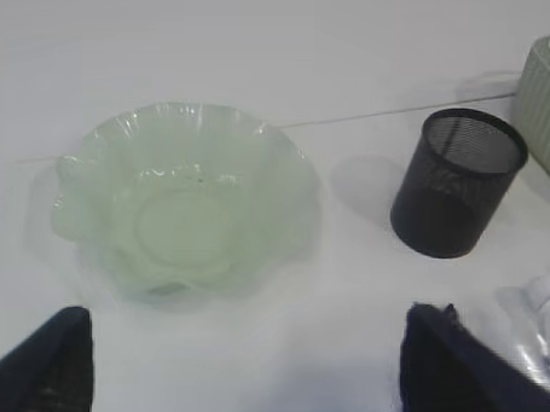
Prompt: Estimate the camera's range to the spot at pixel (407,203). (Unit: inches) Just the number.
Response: 20.5

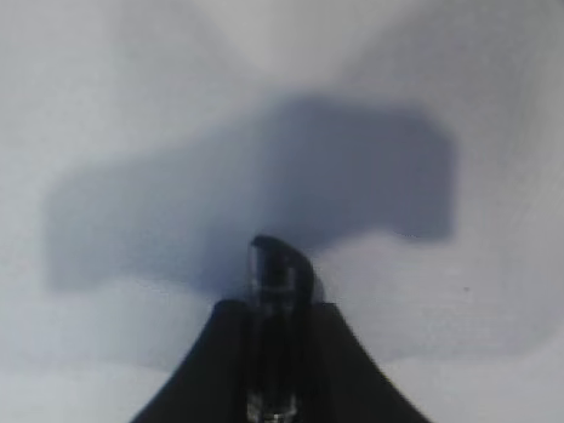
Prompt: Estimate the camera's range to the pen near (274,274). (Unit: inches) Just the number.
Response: 4.5

